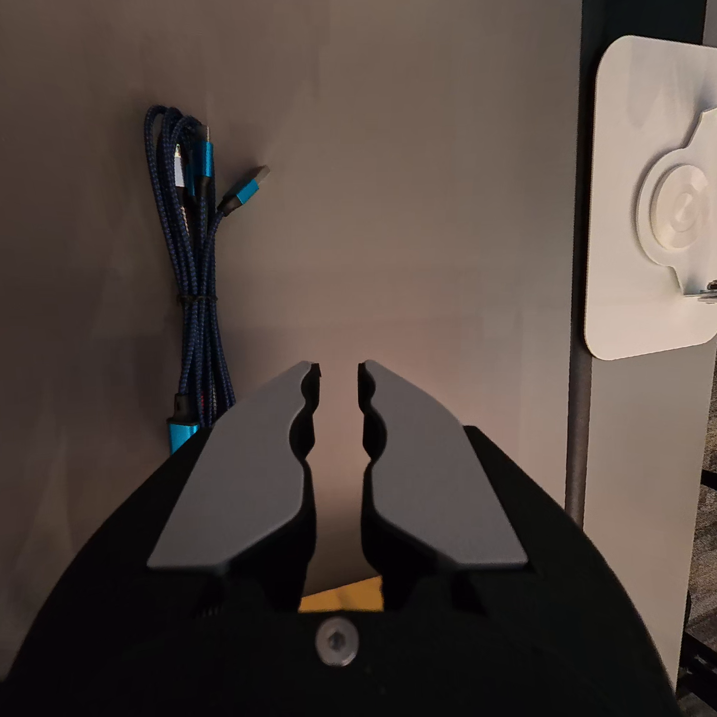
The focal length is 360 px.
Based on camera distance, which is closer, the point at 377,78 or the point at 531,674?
the point at 531,674

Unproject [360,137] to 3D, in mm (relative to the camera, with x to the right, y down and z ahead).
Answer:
(0, -128, 226)

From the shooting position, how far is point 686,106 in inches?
11.99

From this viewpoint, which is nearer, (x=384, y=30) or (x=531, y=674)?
(x=531, y=674)

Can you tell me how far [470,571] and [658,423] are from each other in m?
0.39

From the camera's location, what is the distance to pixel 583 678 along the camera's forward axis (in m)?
0.05

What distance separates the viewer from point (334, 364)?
0.23 meters

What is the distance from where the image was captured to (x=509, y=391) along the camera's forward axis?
284 mm

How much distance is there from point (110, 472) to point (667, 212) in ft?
1.41

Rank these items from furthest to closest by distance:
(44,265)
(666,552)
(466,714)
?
1. (666,552)
2. (44,265)
3. (466,714)

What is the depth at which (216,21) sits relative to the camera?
7.67 inches

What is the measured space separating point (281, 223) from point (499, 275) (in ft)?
0.51

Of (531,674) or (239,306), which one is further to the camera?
(239,306)

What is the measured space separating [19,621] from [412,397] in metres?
0.26

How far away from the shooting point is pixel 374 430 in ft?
0.33

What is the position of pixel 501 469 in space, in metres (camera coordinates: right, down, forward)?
(0.033, 0.026, 0.083)

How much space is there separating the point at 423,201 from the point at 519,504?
0.700 ft

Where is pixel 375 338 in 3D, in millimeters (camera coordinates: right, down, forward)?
(11, -12, 242)

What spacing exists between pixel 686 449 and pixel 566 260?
0.24 metres

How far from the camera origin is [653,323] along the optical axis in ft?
1.06

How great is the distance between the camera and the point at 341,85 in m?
0.22

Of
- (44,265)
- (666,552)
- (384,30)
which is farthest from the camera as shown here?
(666,552)

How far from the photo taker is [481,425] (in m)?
0.28
